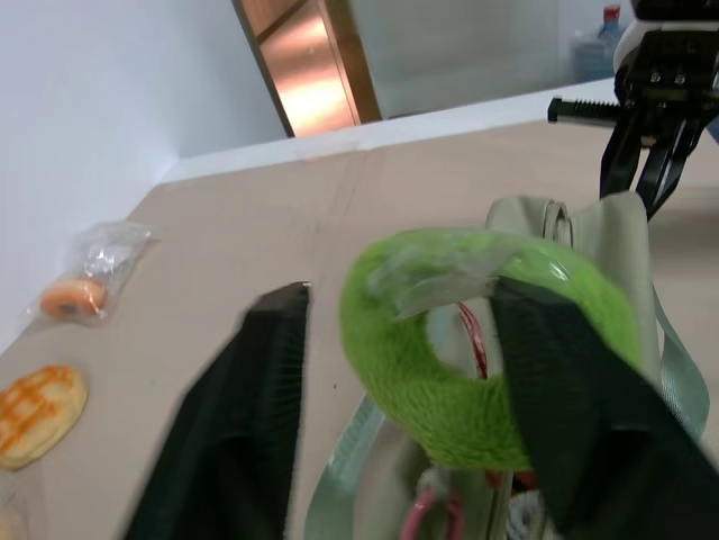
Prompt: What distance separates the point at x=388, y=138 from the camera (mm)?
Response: approximately 643 millimetres

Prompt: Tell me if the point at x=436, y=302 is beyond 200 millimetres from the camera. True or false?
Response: false

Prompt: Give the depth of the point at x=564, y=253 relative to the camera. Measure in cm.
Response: approximately 10.8 centimetres

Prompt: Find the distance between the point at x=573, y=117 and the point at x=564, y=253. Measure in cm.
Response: approximately 20.3 centimetres

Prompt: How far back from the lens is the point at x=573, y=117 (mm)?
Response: approximately 271 millimetres

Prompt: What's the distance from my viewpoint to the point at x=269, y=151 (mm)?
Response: approximately 737 millimetres

